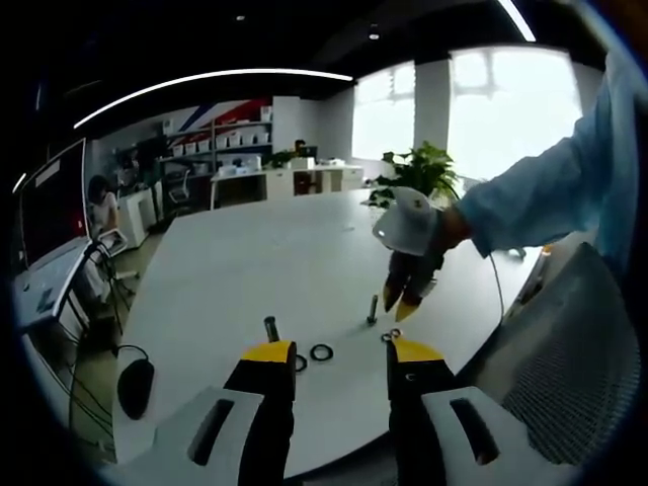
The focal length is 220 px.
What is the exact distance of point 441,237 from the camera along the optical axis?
250 millimetres

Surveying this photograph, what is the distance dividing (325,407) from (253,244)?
537 millimetres

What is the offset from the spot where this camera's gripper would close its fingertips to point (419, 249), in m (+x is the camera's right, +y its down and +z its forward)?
(0.099, -0.048, 0.115)

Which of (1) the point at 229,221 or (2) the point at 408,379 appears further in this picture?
(1) the point at 229,221

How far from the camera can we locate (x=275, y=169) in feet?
9.838

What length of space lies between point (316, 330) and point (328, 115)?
608.1 cm

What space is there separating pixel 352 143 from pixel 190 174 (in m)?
4.063

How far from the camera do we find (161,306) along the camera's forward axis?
347 mm

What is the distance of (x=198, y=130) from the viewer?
4013 mm

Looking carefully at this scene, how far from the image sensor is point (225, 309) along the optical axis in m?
0.373

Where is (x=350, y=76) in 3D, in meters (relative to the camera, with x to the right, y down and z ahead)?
(0.302, -3.908, 3.745)

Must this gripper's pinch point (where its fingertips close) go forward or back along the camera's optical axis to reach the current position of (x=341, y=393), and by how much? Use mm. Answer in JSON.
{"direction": "forward", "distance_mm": 113}

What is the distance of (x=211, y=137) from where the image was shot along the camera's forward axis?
4185 mm

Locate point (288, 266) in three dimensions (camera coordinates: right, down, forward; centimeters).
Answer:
(-12.5, 5.0, 52.9)

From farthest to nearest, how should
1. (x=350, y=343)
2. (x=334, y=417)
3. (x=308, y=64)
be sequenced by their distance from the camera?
(x=308, y=64), (x=350, y=343), (x=334, y=417)

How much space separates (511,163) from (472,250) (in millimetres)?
2072

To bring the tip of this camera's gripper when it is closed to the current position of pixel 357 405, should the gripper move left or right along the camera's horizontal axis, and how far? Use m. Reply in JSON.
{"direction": "right", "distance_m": 0.029}

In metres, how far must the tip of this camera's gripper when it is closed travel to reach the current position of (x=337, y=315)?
0.267

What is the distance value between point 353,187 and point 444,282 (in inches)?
134.02

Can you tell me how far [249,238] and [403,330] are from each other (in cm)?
57.1

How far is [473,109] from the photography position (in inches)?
74.01

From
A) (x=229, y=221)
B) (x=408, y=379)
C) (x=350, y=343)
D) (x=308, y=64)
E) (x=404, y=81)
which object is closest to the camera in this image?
(x=408, y=379)

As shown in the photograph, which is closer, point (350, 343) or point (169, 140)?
point (350, 343)

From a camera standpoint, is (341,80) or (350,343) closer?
(350,343)

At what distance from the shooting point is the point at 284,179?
2992mm

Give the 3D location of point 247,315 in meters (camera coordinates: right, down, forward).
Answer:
(-0.170, 0.129, 0.365)

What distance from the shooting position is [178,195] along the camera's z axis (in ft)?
11.302
